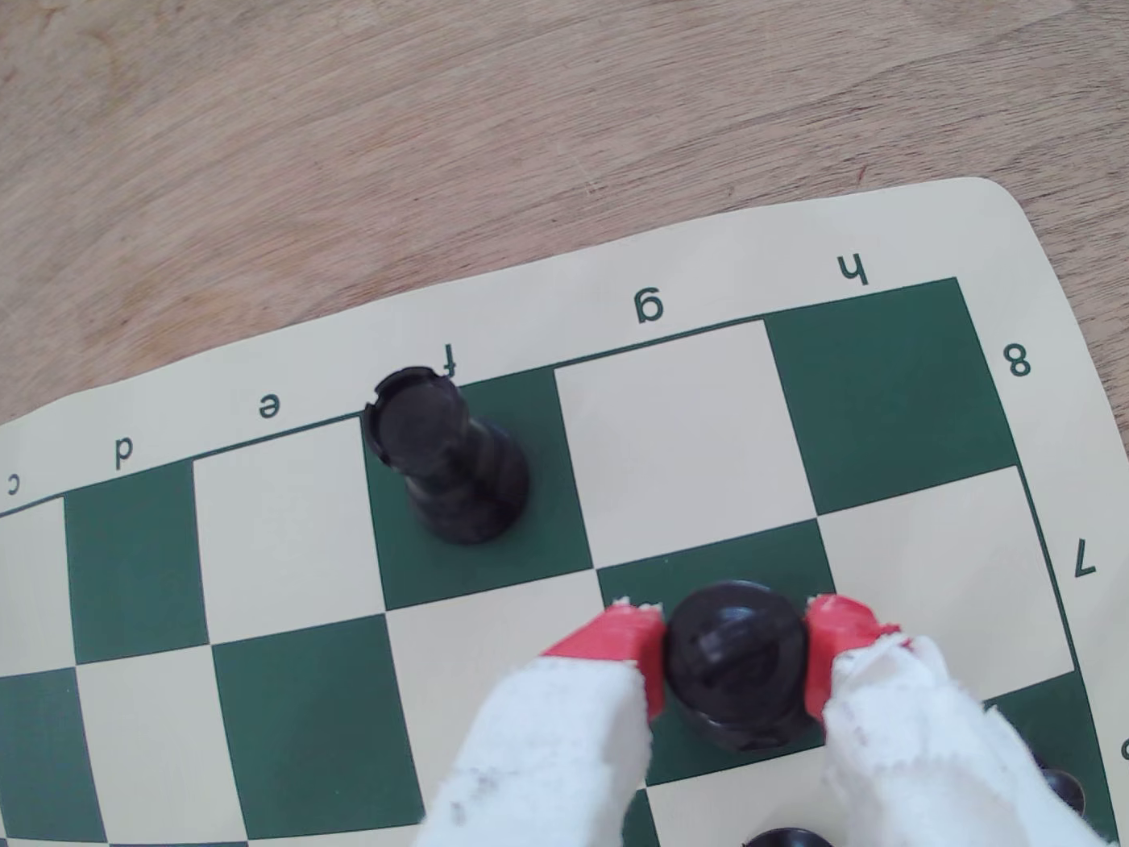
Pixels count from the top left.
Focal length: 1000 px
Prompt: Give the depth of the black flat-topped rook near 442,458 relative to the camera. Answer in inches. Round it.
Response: 5

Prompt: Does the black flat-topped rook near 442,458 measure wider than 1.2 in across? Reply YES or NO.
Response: NO

